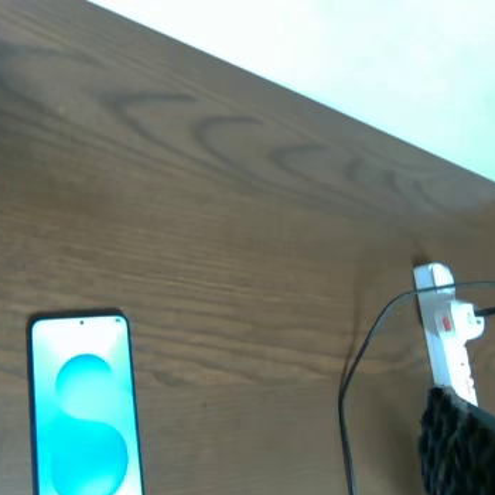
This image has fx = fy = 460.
lateral move to align with the phone located at (85, 439) - left: 86 mm
the phone located at (85, 439) height off gripper centerline, wrist view - down: 181 mm
gripper advance to level with the phone located at (85, 439) - 157 mm
